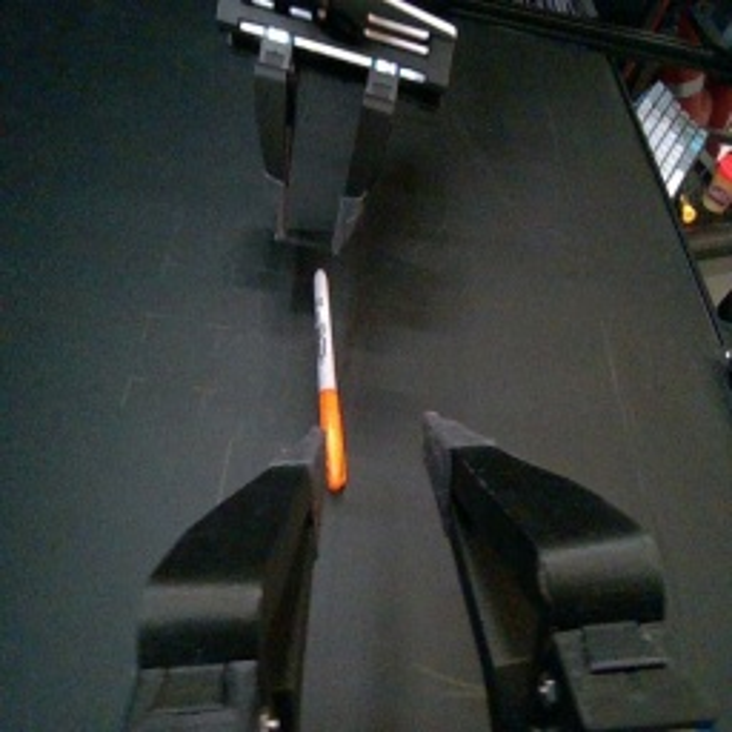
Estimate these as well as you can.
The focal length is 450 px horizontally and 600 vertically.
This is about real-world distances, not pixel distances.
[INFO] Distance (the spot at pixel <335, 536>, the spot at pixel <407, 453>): 6 cm
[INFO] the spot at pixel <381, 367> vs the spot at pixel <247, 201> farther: the spot at pixel <247, 201>
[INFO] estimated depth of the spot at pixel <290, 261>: 35 cm
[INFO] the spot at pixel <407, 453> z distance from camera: 29 cm
